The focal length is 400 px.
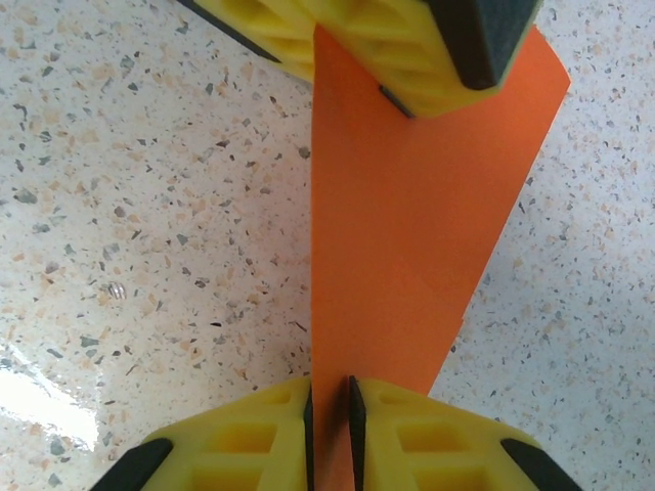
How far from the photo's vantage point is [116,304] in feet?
0.329

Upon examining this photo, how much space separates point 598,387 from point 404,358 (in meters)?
0.086

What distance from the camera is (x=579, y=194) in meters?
0.147

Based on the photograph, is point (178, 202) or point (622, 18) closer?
point (178, 202)

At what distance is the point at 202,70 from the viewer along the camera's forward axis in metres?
0.108

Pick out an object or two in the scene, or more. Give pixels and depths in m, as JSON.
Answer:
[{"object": "paper", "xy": [409, 225], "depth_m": 0.114}]

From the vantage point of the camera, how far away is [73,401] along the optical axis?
97 millimetres

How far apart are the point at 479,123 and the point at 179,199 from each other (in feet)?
0.302

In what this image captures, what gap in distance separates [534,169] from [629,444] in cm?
11.0

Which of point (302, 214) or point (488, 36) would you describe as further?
point (302, 214)

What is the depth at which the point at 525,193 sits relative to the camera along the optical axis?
0.139m

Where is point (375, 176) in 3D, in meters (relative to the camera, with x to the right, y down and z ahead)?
(0.012, -0.019, 0.105)

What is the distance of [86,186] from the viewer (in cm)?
9.9

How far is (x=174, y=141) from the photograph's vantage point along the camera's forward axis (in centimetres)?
10.6

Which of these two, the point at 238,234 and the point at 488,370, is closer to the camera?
the point at 238,234

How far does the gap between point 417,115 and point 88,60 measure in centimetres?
8.4

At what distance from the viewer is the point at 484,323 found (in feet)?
0.434

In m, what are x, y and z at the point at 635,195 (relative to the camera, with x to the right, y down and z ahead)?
(0.120, -0.021, 0.155)
